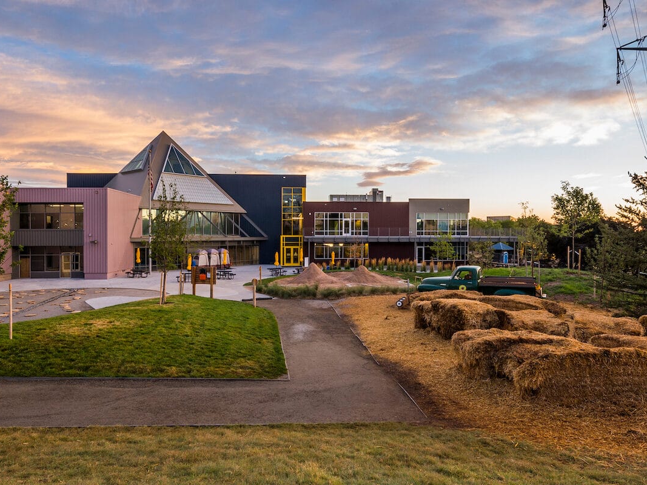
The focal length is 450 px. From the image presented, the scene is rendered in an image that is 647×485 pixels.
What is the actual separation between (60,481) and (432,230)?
50942 mm

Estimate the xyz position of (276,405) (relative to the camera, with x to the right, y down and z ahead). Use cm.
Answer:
(-99, 337, 921)

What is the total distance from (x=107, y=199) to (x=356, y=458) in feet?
111

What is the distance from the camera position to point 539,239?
35183 mm

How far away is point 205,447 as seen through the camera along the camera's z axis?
666 cm

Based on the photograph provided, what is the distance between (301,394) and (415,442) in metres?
3.29

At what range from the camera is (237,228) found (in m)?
50.8

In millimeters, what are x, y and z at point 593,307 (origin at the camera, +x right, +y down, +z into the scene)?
(12302, 2984, 22333)

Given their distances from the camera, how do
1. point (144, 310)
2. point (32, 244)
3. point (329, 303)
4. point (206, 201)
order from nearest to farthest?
point (144, 310)
point (329, 303)
point (32, 244)
point (206, 201)

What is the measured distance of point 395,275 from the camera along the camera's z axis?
38.0 m

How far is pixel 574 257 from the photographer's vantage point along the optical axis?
47243mm

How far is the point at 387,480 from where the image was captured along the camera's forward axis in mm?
5675

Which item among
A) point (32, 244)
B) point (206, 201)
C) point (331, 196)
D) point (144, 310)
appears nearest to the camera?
point (144, 310)

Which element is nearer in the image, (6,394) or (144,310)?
(6,394)

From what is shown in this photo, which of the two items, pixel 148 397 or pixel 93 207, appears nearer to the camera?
pixel 148 397

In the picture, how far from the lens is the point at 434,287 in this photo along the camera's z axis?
23806 millimetres

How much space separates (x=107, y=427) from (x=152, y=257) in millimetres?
13527

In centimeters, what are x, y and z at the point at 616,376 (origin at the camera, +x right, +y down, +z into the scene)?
(554, 255, 929)

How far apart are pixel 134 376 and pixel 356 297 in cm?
1660

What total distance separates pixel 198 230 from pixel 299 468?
4087 cm

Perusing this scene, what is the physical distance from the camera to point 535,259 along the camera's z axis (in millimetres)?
40309

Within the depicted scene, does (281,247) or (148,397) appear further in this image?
(281,247)

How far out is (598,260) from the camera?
2485 centimetres
